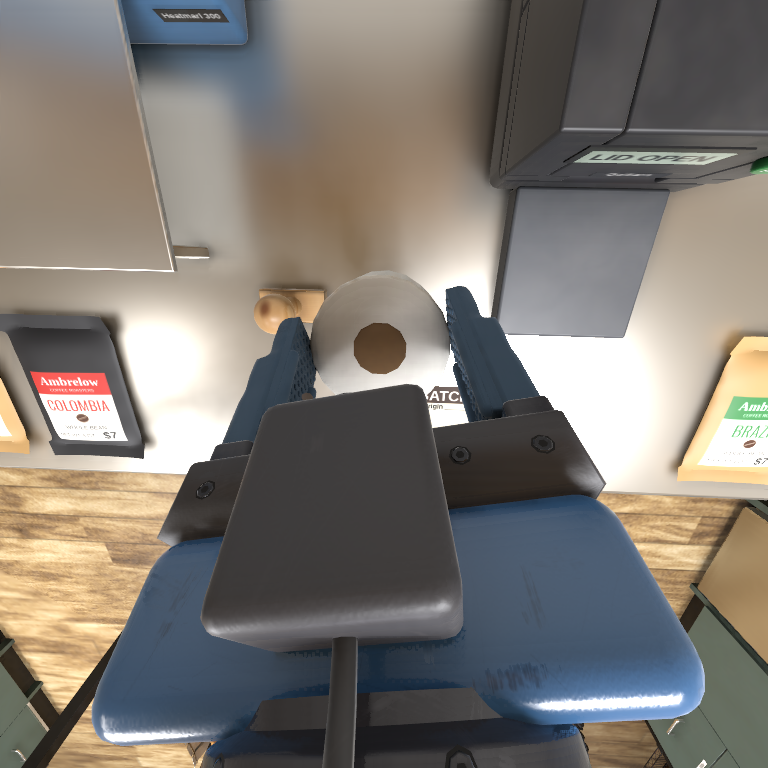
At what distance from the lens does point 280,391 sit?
0.368 feet

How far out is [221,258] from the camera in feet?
0.96

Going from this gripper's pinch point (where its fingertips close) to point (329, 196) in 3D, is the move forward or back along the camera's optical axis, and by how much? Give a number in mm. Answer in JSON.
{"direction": "forward", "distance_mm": 115}

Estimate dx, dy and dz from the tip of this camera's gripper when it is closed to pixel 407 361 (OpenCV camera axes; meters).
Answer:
(0.015, 0.018, -0.001)

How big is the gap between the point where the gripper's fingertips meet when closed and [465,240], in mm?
178

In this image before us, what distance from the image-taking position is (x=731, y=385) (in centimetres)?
30.9

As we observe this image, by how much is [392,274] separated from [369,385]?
57mm

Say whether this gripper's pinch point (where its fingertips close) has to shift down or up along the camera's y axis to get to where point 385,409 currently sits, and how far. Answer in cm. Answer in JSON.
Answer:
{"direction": "down", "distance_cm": 3.3}

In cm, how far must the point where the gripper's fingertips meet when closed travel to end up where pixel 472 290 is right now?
17.6

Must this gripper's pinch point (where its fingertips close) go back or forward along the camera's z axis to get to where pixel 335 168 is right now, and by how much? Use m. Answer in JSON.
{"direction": "forward", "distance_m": 0.107}

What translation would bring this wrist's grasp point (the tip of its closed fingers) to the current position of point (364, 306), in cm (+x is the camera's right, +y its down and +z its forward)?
(-0.5, -0.8, -1.0)

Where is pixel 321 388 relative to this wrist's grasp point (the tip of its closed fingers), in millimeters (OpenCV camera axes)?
(-65, 34, 183)

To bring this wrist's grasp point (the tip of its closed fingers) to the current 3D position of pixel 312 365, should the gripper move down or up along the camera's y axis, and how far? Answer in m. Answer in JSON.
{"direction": "down", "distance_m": 0.019}

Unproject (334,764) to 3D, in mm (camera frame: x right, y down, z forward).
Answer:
(-5, 39, 31)

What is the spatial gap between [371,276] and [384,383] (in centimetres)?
5.2

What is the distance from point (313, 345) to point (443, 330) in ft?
0.21

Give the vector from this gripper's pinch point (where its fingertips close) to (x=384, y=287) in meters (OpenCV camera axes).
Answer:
(0.004, -0.015, -0.014)

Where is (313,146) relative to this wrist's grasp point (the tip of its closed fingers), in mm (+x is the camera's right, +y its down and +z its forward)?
(-55, -169, 102)

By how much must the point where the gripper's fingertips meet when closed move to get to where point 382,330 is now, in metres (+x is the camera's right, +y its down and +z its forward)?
(0.003, 0.003, -0.007)

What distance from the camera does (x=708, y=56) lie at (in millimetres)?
133
